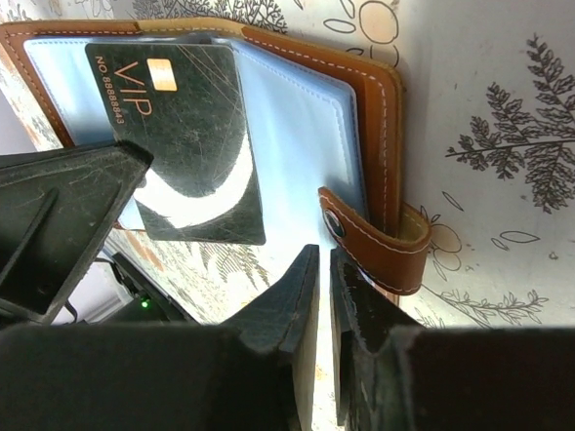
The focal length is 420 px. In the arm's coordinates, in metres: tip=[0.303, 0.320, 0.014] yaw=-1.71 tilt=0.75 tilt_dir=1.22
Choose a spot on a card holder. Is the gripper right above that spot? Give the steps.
Card holder: pixel (385, 236)
Where the gripper would land: (326, 252)
Offset right in the picture ≈ 0.026 m
Offset up in the picture ≈ 0.030 m
Picture right, in the arm's axes = (cos(yaw), sin(yaw)) = (cos(-1.71), sin(-1.71)) = (-0.139, -0.990)
Picture up, in the arm's axes = (-sin(yaw), cos(yaw)) = (0.990, -0.139)
Move = offset right · picture right + offset up · picture up = 0.026 · (-0.139, -0.990) + 0.030 · (0.990, -0.139) = (0.026, -0.030) m
New position = tip + move = (0.303, 0.320) + (0.026, -0.030) = (0.329, 0.290) m
Distance to move = √(0.026² + (-0.030)²) = 0.040 m
Lined up (within 0.02 m)? 0.040 ≥ 0.02, so no
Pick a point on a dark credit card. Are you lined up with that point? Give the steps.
Dark credit card: pixel (169, 84)
Where the gripper would land: (326, 252)
Offset right in the picture ≈ -0.059 m
Offset up in the picture ≈ 0.049 m
Picture right, in the arm's axes = (cos(yaw), sin(yaw)) = (cos(-1.71), sin(-1.71)) = (-0.139, -0.990)
Picture up, in the arm's axes = (-sin(yaw), cos(yaw)) = (0.990, -0.139)
Move = offset right · picture right + offset up · picture up = -0.059 · (-0.139, -0.990) + 0.049 · (0.990, -0.139) = (0.057, 0.052) m
New position = tip + move = (0.303, 0.320) + (0.057, 0.052) = (0.360, 0.372) m
Distance to move = √(0.057² + 0.052²) = 0.077 m
Lined up (within 0.02 m)? 0.077 ≥ 0.02, so no
